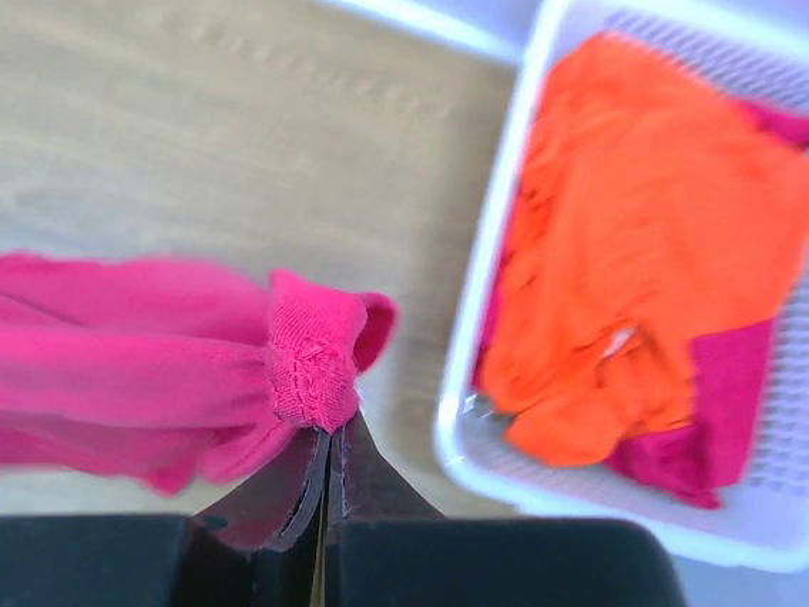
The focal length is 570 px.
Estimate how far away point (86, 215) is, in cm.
42.5
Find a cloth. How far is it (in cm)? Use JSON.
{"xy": [653, 178], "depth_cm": 41.4}
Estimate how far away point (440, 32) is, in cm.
46.9
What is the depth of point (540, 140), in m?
0.385
